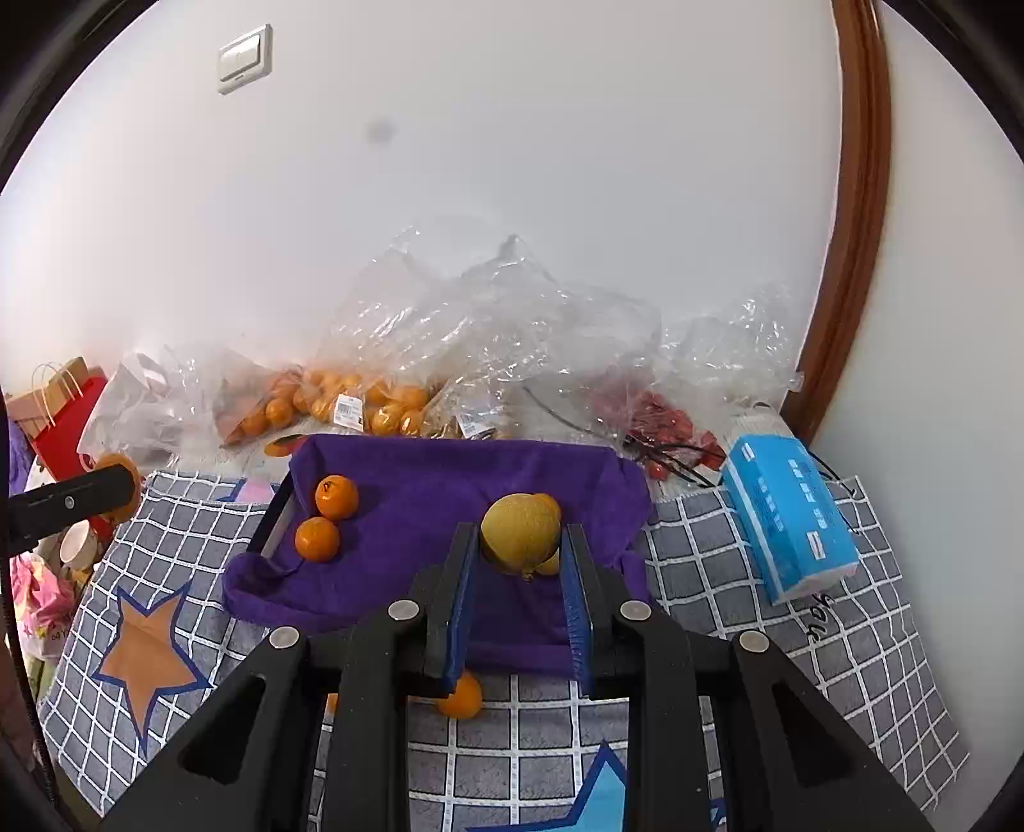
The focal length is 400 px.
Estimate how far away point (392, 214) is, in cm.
39.3
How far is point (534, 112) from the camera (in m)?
0.319
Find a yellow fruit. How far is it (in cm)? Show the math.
Pixel: (520, 532)
Endpoints: (520, 493), (520, 576)
Span in the image = 576 − 493 = 83 px
True span ≈ 2.5 cm
Depth = focal length × true span ÷ span in the image = 400 × 2.5 ÷ 83 = 12.0 cm
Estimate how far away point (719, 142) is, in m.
0.320
